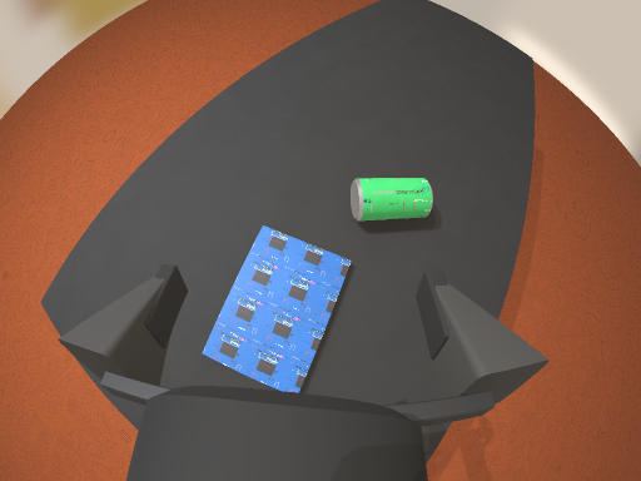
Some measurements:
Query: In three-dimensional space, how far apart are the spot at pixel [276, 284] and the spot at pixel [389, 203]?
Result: About 8 inches.
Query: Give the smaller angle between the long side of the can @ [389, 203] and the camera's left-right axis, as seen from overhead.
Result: About 6°.
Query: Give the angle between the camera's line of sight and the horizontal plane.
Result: About 68°.
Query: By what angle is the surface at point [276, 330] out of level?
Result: About 0°.
